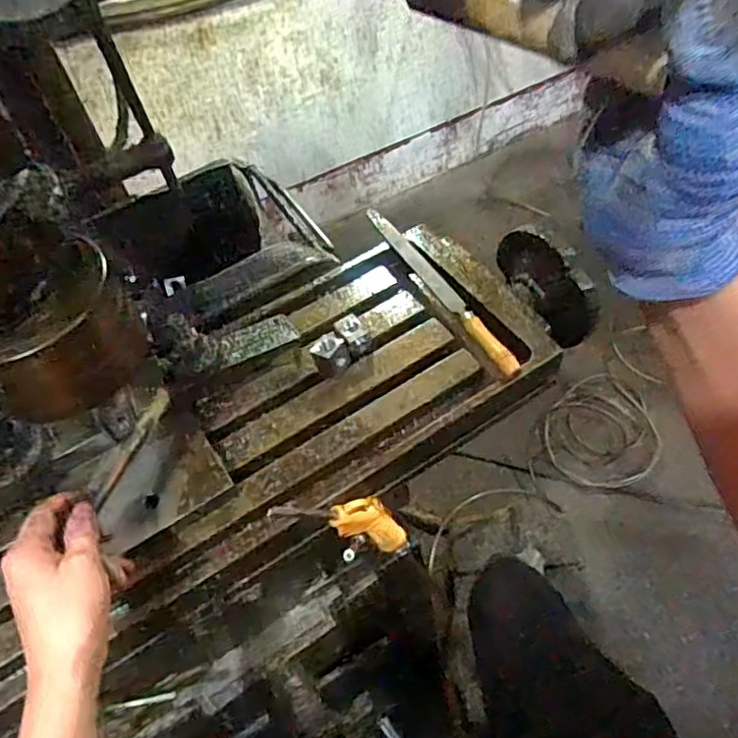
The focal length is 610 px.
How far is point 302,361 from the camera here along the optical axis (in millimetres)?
605

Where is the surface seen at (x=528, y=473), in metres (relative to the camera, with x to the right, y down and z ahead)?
(0.387, 0.253, 1.459)

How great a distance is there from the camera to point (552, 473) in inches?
57.06

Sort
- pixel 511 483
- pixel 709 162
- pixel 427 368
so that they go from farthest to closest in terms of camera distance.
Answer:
pixel 511 483
pixel 427 368
pixel 709 162

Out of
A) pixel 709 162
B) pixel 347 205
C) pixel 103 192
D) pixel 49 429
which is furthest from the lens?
pixel 347 205

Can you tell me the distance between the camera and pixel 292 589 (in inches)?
25.26

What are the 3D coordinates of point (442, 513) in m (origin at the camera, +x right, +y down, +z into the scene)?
(0.171, 0.335, 1.395)

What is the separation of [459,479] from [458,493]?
35 mm

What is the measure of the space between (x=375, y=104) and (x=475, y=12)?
1.78 meters

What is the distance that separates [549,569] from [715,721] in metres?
0.43

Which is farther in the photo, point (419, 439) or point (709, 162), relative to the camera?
point (419, 439)

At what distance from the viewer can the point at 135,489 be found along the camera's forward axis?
0.52m

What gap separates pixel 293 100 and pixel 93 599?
5.260 feet

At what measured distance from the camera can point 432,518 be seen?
1.39 metres

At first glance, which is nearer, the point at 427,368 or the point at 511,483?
the point at 427,368

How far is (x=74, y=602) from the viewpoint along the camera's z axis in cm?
37.5

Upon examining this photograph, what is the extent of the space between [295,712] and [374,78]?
1713 millimetres

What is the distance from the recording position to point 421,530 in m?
1.38

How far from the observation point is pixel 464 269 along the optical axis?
668 millimetres

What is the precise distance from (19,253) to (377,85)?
1686 millimetres

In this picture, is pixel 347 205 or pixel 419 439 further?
pixel 347 205

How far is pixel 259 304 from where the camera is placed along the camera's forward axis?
0.67 meters

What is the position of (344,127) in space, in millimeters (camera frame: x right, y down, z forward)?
(-74, -732, 1860)
